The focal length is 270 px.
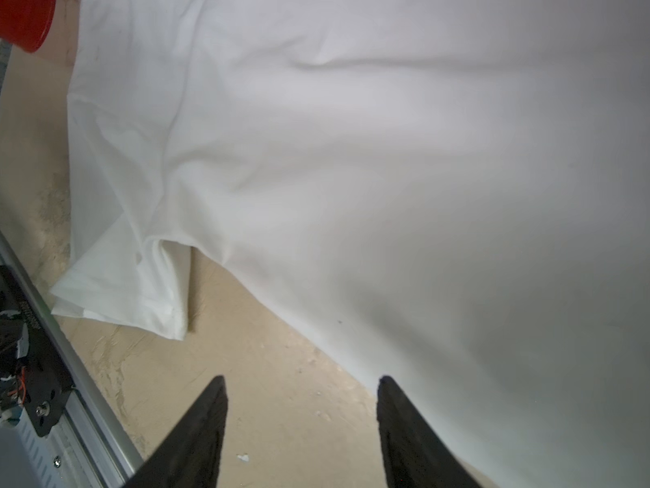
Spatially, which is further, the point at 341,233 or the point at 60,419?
the point at 60,419

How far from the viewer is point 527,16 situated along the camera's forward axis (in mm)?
125

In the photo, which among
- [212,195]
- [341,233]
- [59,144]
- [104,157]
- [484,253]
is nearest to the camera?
[484,253]

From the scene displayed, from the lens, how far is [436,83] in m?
0.137

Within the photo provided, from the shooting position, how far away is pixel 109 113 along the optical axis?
0.235m

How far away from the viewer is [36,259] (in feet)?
0.922

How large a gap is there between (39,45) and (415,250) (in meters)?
0.457

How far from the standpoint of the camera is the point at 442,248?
0.446 ft

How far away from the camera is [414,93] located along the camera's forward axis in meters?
0.140

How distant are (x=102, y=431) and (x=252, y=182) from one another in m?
0.255

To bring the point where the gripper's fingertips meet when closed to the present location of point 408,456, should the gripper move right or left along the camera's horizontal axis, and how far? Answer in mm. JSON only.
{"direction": "right", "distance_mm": 30}

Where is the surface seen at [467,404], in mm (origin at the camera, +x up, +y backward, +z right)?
(-69, -132, 65)

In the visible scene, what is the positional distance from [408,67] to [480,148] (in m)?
0.052

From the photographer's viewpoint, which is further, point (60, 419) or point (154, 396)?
point (60, 419)

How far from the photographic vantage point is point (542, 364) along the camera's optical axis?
0.122 m

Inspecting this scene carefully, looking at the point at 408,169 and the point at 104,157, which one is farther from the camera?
the point at 104,157

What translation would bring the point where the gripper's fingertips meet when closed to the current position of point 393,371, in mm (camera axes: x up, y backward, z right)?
(-11, -49, 43)

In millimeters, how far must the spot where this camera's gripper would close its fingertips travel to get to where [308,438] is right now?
86

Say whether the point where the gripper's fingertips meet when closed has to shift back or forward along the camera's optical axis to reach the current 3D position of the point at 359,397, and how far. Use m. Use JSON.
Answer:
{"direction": "forward", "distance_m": 0.055}

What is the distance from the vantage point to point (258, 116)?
173 millimetres

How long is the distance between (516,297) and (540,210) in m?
0.036

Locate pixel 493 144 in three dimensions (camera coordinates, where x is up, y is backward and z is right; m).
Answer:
(0.042, -0.129, 0.075)

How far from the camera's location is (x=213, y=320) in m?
0.187

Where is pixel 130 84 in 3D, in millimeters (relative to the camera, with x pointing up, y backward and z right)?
(130, -224, -170)

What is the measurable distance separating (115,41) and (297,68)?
20.2 centimetres

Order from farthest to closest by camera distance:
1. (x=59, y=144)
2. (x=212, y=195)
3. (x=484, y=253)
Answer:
(x=59, y=144), (x=212, y=195), (x=484, y=253)

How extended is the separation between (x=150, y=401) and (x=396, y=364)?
19.6 cm
